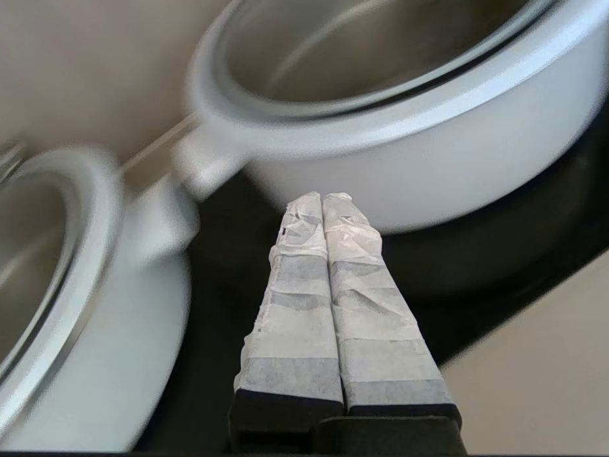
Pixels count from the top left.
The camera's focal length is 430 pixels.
pixel (451, 74)-to-pixel (596, 66) depth gap: 6.3 centimeters
the deep pot near (455, 143)-to-pixel (481, 227) depth gap: 6.0 centimeters
pixel (504, 409)-to-pixel (576, 234) depth gap: 4.4 centimeters
pixel (561, 382)-to-pixel (574, 91) depth gap: 3.6 centimeters
straight-line distance the deep pot near (455, 143) to pixel (596, 66): 12.3 centimeters
